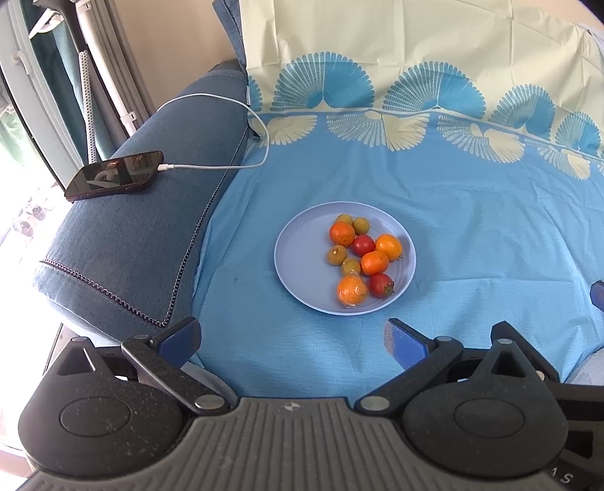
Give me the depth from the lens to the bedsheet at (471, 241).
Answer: 39 cm
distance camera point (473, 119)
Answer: 55 cm
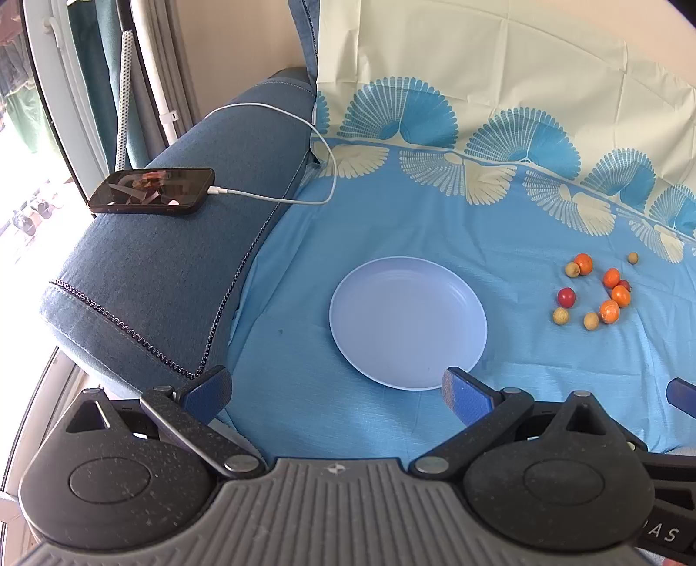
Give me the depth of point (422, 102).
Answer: 59 cm
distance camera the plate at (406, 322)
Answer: 40 cm
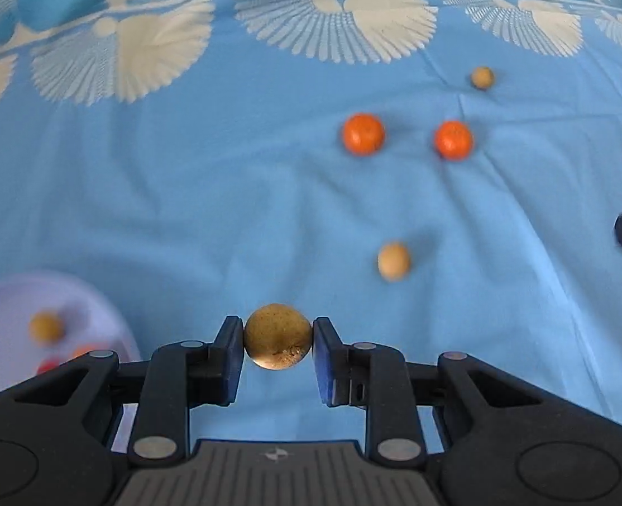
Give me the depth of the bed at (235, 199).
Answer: 34 cm
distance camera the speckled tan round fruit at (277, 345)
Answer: 13 cm
